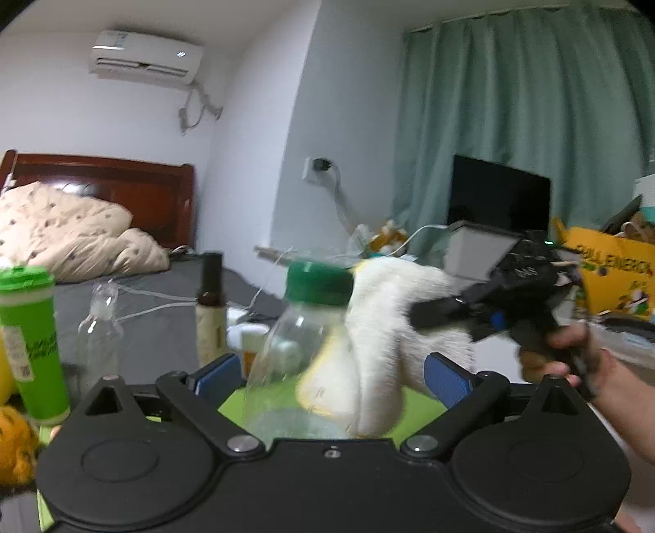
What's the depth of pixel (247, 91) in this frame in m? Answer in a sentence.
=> The depth is 1.52 metres.
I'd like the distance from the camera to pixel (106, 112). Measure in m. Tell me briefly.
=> Approximately 1.40 metres.
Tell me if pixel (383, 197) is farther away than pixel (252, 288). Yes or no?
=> Yes
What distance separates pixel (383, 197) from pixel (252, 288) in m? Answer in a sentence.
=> They're about 0.77 metres apart.
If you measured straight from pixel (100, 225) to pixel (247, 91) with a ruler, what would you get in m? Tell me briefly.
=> 1.15 metres
